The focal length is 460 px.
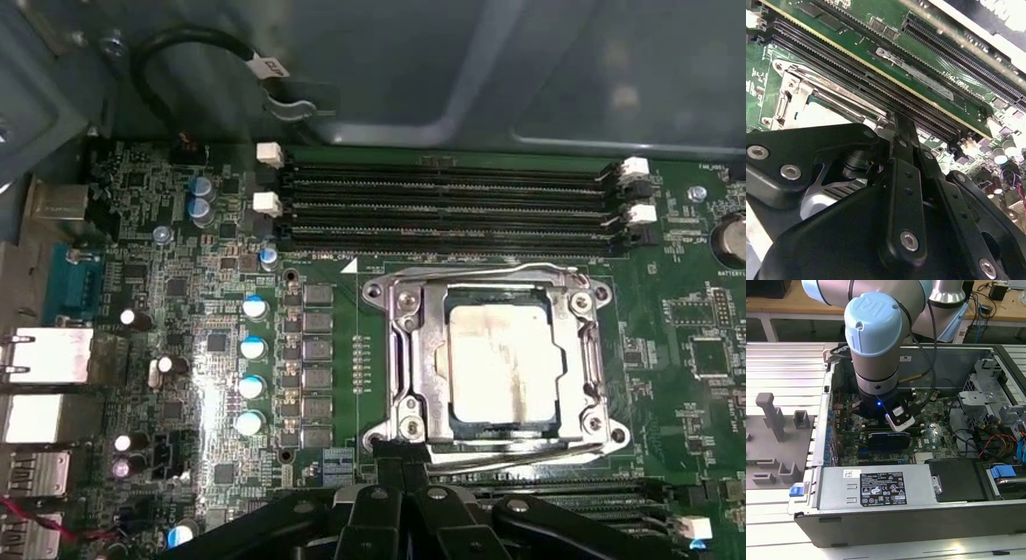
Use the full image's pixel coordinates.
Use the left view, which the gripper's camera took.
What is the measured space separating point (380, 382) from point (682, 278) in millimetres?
139

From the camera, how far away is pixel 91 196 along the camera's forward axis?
6.30 inches

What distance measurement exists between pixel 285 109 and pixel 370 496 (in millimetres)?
137

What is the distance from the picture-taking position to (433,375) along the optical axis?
172 mm

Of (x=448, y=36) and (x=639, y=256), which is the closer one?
(x=448, y=36)

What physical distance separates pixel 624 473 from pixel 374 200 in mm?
145

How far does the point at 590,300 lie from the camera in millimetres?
186

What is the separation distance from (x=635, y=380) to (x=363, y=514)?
5.43 inches

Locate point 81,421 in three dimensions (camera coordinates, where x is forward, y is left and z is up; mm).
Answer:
(149, 95, -44)

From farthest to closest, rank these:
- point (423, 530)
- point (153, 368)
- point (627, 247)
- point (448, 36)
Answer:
point (627, 247) > point (153, 368) > point (448, 36) > point (423, 530)

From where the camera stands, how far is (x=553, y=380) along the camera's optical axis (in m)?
0.175

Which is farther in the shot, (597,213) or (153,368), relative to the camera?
(597,213)

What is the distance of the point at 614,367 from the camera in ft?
0.610

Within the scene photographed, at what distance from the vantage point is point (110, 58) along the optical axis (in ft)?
0.462

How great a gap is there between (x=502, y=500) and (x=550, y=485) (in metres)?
0.073

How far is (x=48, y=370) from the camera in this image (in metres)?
0.138

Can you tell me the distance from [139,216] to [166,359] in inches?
2.42

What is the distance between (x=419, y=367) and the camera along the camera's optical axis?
173 millimetres

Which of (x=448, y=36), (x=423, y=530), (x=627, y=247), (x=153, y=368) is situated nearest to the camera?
(x=423, y=530)

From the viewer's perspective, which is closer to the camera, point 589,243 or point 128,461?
point 128,461

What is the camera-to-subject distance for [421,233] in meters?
0.190

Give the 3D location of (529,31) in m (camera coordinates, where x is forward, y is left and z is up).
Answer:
(0.139, -0.048, 0.077)

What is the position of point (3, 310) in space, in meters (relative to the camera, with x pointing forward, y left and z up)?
(0.139, 0.113, -0.008)
